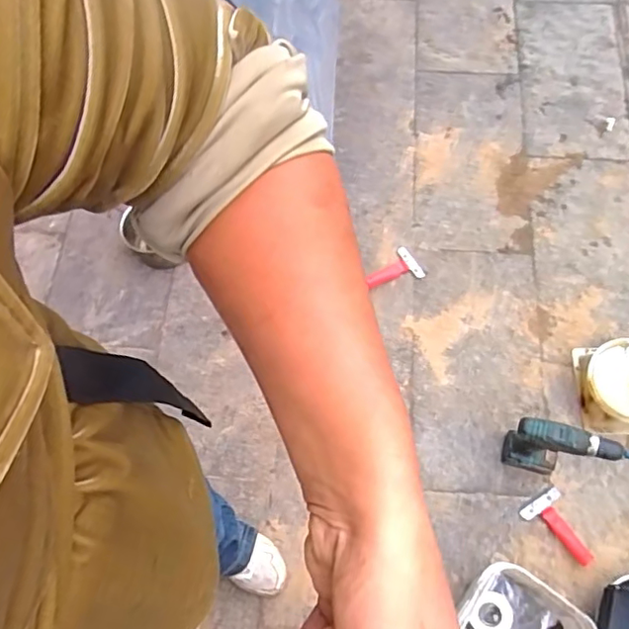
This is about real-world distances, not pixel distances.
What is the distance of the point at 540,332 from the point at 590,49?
1.009 m

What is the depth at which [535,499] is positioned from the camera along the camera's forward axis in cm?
119.9

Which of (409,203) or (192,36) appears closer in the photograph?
(192,36)

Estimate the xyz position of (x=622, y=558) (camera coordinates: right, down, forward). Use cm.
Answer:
(65.2, 51.6, 115.7)

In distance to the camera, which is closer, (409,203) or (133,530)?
(133,530)

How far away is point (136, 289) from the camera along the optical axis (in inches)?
53.92

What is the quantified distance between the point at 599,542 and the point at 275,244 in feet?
4.005

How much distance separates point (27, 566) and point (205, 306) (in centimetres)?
116.2

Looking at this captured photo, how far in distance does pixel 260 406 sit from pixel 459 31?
1317 mm

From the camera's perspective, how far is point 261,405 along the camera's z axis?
1.278 metres

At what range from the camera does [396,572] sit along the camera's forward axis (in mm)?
205

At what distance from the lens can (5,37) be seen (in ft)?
0.524

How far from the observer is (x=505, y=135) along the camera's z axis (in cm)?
160.4

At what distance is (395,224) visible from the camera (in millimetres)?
1464

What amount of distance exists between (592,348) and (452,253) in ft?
1.323

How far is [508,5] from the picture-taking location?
179.1 cm

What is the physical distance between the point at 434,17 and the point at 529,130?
1.545 ft

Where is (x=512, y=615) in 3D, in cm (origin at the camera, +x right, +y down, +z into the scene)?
(36.5, 55.3, 100.7)

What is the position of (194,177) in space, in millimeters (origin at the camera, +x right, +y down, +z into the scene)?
(-53, -60, 261)

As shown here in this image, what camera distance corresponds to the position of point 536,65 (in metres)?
1.729

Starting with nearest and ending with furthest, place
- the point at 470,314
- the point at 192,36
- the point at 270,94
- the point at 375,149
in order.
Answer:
the point at 192,36, the point at 270,94, the point at 470,314, the point at 375,149

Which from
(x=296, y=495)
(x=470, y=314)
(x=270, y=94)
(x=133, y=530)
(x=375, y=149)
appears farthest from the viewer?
(x=375, y=149)

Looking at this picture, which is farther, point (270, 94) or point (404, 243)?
point (404, 243)
